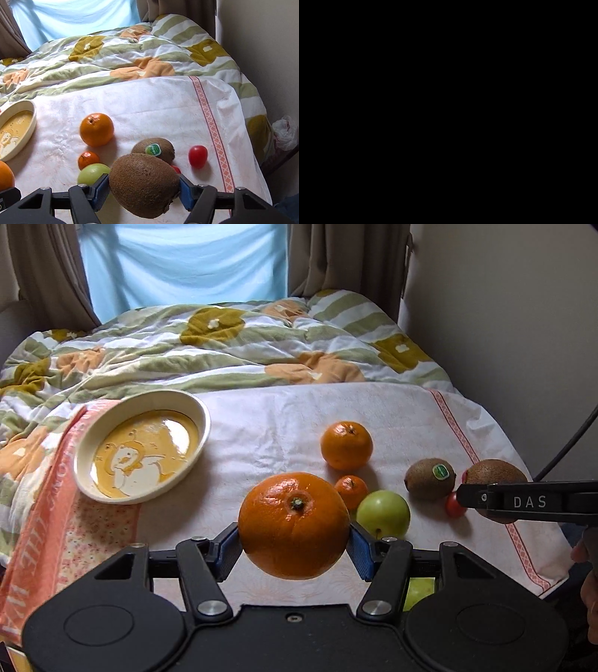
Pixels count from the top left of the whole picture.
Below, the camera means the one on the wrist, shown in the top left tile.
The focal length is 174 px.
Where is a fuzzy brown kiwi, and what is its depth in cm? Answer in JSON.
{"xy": [144, 185], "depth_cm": 10.9}
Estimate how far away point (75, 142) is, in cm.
32.0
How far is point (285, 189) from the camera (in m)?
0.575
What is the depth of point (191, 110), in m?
0.325
